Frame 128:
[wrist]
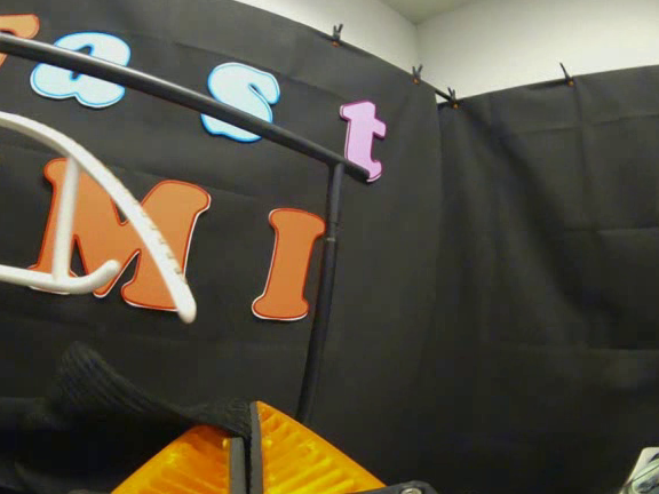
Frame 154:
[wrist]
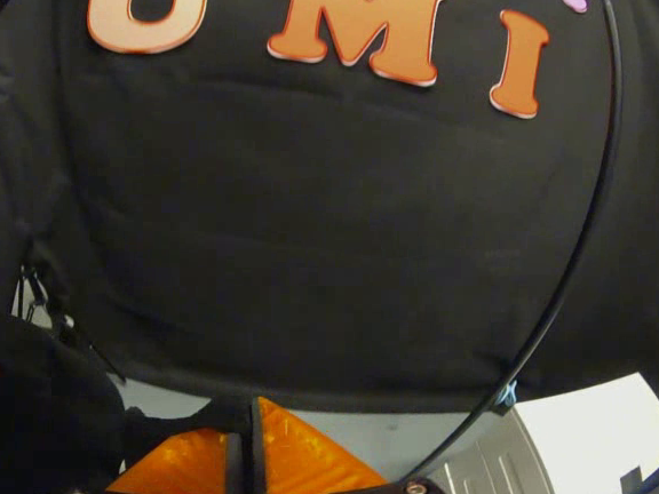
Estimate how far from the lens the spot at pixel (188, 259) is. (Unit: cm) Maybe 87.3 centimeters.
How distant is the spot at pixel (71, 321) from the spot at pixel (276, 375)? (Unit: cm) 67.4 centimeters or so.
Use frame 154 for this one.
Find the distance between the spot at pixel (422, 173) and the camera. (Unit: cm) Close to 81.4 centimeters.
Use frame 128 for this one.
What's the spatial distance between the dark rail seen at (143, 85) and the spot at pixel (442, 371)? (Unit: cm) That's roughly 127.9 centimeters.
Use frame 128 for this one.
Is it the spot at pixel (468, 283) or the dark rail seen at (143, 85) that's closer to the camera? The dark rail seen at (143, 85) is the nearer one.
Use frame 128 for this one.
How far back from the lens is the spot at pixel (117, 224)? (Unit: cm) Estimated at 68.7 centimeters.
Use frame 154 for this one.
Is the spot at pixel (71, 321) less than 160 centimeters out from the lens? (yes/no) yes
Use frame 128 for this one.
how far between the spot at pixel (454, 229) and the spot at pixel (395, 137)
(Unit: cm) It comes to 42.5 centimeters.
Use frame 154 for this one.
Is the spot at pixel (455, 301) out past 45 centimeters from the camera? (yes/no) yes
